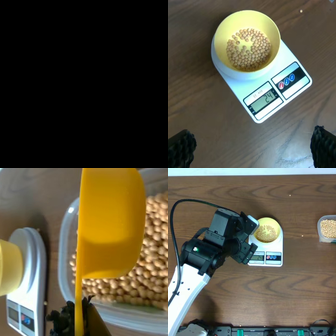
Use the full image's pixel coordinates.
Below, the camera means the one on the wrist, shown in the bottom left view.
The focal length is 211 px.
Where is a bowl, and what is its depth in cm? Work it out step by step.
Pixel: (2, 267)
Opposite edges: (3, 240), (3, 294)
Size in the image = 294 - 240 = 54 px
True size ≈ 10.1 cm
Distance = focal length × true size / size in the image = 211 × 10.1 / 54 = 39.5 cm
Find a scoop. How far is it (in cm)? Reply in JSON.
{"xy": [110, 216], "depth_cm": 10.0}
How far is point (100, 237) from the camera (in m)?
0.10
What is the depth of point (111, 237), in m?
0.10
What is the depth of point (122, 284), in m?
0.19
